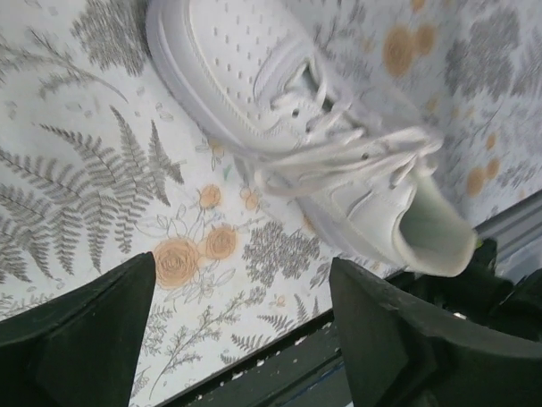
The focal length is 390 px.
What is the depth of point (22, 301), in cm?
24.6
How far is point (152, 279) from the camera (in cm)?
14.9
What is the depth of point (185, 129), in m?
0.277
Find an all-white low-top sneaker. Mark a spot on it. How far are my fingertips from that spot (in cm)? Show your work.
Where the fingertips would meet: at (241, 267), depth ≈ 14.9 cm
All-white low-top sneaker: at (336, 156), depth ≈ 24.1 cm
Forward = object depth - fingertip depth = 24.1 - 14.9 = 9.2 cm
Right of the fingertips ≈ 5.8 cm
Down from the fingertips ≈ -5.7 cm
Straight-line distance = sqrt(forward^2 + right^2 + down^2) = sqrt(9.2^2 + 5.8^2 + (-5.7)^2) = 12.3 cm
